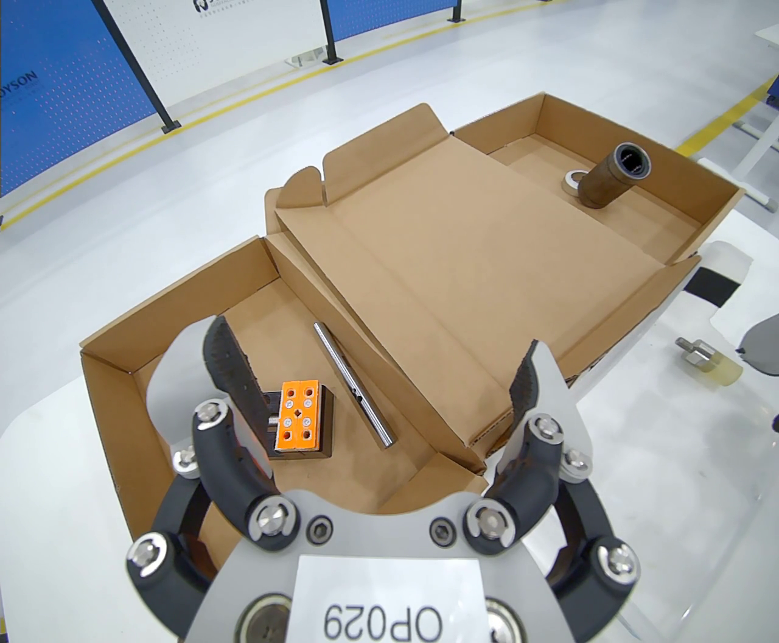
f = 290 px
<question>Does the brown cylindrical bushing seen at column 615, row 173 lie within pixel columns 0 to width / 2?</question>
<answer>no</answer>
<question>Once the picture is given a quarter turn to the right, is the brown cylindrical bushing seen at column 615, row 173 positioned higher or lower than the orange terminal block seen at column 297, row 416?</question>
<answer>lower</answer>
